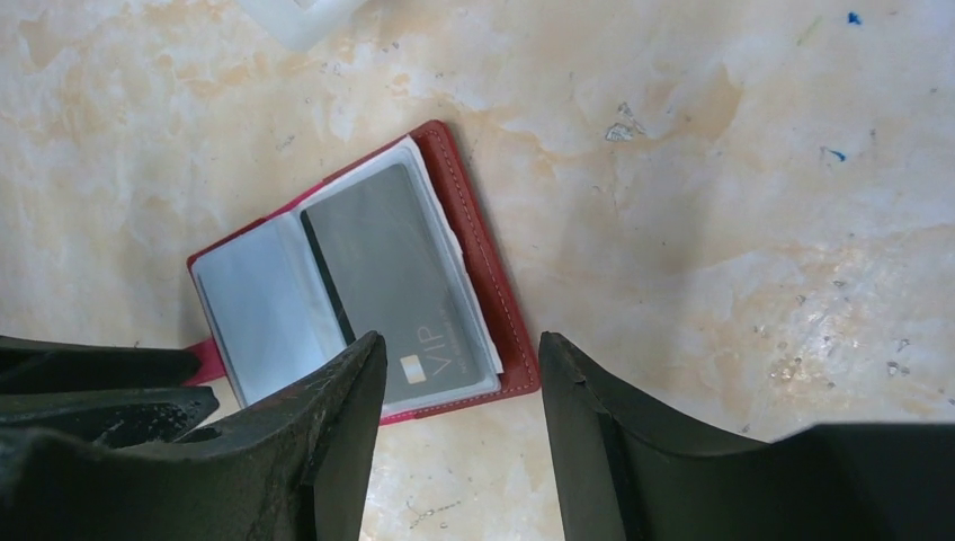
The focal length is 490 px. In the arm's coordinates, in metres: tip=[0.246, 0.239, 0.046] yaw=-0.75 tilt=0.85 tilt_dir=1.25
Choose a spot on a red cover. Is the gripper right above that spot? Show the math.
Red cover: at (433, 138)
Where the gripper would land: (500, 322)
Offset right in the picture ≈ -0.025 m
Offset up in the picture ≈ 0.066 m
Picture right, in the arm's axes = (cos(yaw), sin(yaw)) = (cos(-0.75), sin(-0.75)) = (0.732, -0.682)
Picture up, in the arm's axes = (-sin(yaw), cos(yaw)) = (0.682, 0.732)
Move = offset right × picture right + offset up × picture up = -0.025 × (0.732, -0.682) + 0.066 × (0.682, 0.732) = (0.027, 0.065) m
Target = tip + move = (0.246, 0.239) + (0.027, 0.065) = (0.273, 0.304) m
Length of the move = √(0.027² + 0.065²) = 0.070 m
Lined up (within 0.02 m)? 0.070 ≥ 0.02, so no
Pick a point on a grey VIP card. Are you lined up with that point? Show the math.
Grey VIP card: at (366, 225)
Where the gripper would land: (500, 322)
Offset right in the picture ≈ -0.053 m
Offset up in the picture ≈ 0.034 m
Picture right, in the arm's axes = (cos(yaw), sin(yaw)) = (cos(-0.75), sin(-0.75)) = (0.732, -0.682)
Picture up, in the arm's axes = (-sin(yaw), cos(yaw)) = (0.682, 0.732)
Move = offset right × picture right + offset up × picture up = -0.053 × (0.732, -0.682) + 0.034 × (0.682, 0.732) = (-0.016, 0.061) m
Target = tip + move = (0.246, 0.239) + (-0.016, 0.061) = (0.230, 0.300) m
Length of the move = √((-0.016)² + 0.061²) = 0.063 m
Lined up (within 0.02 m)? 0.063 ≥ 0.02, so no
